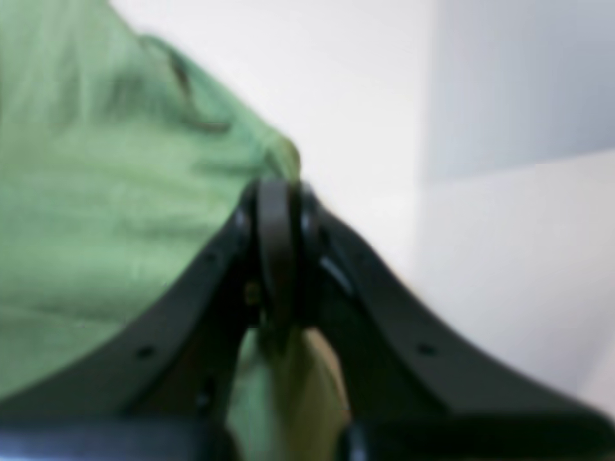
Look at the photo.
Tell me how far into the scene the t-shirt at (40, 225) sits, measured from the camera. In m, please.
0.149 m.
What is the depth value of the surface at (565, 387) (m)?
0.176 m.
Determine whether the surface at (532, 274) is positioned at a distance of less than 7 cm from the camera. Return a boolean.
False
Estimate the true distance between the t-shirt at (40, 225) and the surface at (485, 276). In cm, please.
21.2 cm.
